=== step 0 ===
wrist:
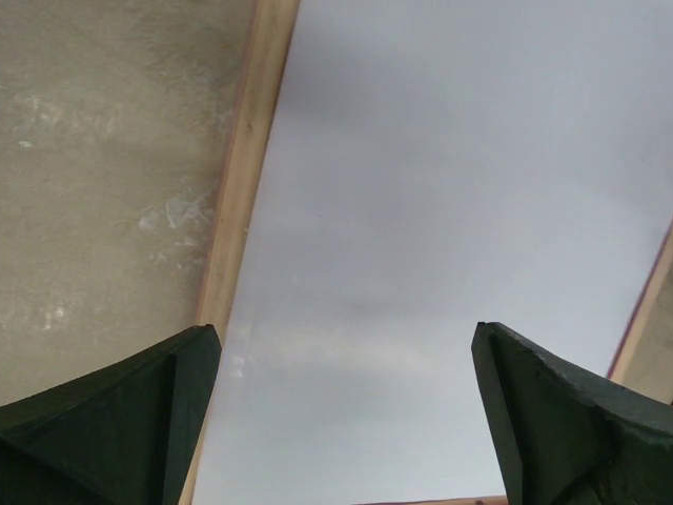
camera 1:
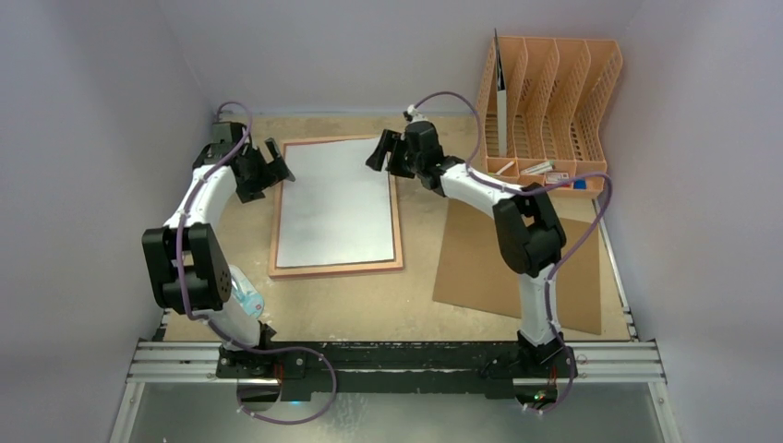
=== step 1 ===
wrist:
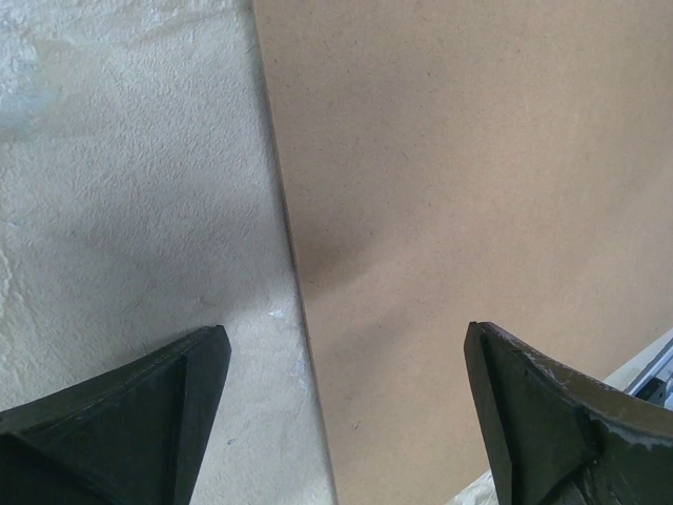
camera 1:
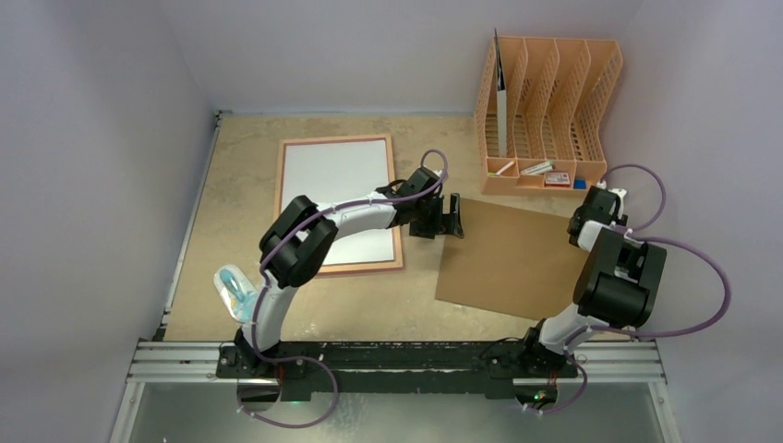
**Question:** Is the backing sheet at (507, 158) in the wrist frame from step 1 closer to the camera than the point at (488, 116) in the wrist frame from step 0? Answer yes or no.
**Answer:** Yes

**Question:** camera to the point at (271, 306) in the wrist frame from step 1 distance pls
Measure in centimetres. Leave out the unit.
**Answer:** 16

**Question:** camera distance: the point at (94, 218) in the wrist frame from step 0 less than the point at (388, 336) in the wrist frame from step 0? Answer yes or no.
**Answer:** Yes

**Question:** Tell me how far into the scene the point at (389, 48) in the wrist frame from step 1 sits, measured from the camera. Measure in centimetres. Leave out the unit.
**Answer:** 15

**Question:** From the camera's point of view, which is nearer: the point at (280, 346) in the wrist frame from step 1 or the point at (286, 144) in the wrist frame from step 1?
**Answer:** point at (286, 144) in the wrist frame from step 1

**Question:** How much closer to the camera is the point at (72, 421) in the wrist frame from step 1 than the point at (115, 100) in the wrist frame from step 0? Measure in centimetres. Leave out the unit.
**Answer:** 13

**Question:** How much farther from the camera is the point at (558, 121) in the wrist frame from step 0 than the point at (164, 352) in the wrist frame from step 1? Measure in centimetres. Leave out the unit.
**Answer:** 17

